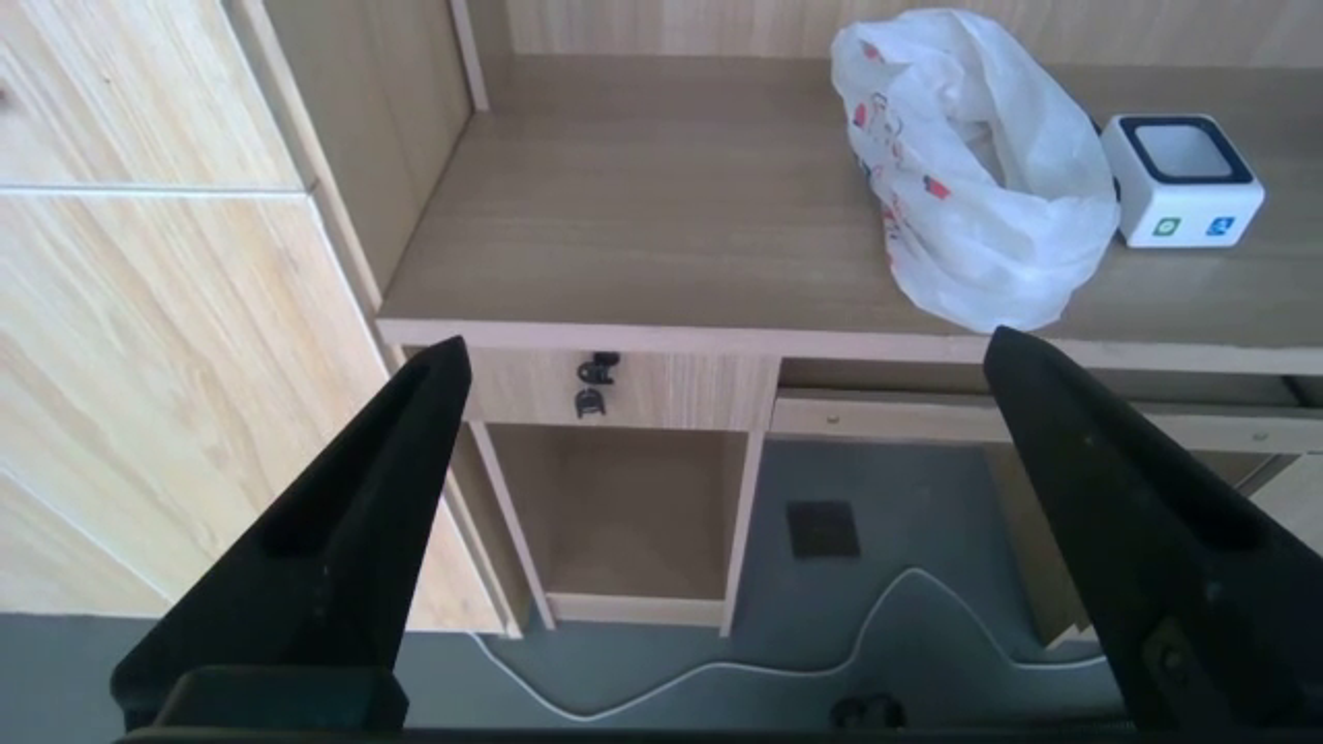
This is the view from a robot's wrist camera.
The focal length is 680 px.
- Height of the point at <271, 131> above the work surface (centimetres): 15
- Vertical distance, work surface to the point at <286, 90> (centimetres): 17
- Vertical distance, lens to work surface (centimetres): 37
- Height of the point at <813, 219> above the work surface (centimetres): 0
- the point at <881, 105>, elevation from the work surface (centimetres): 11
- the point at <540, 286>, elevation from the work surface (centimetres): 0
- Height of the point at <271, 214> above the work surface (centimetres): 9
